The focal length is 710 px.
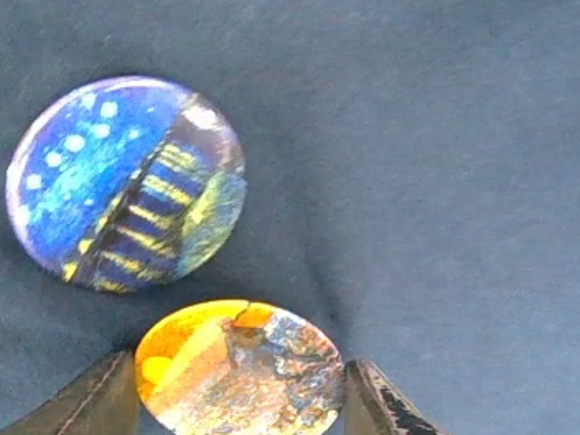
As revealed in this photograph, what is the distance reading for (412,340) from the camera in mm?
169

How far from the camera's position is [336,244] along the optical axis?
0.498 ft

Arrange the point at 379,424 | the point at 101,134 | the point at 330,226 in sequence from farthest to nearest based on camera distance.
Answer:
1. the point at 330,226
2. the point at 101,134
3. the point at 379,424

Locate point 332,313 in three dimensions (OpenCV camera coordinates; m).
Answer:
(0.009, 0.022, 0.160)

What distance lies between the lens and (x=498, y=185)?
0.156 m

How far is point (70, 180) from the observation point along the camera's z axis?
126 mm

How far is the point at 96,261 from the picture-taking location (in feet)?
0.442

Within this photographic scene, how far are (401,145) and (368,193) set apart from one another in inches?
0.47

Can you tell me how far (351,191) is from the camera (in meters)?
0.147

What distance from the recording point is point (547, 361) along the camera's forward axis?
185 mm

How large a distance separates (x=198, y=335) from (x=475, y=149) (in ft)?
0.226

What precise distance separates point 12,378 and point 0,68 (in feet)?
0.214

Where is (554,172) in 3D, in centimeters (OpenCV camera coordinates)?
(5.8, -1.0, 15.8)

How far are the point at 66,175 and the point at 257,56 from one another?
40 mm

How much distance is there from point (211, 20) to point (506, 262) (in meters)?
0.088

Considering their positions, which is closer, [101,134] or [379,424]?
[379,424]

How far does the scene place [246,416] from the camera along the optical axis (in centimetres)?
14.5

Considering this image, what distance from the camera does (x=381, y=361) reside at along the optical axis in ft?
0.558

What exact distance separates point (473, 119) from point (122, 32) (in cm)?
7.1

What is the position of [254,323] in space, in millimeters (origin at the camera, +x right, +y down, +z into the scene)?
(-7, 21, 140)

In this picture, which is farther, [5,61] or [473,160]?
[473,160]

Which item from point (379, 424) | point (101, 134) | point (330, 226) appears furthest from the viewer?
point (330, 226)
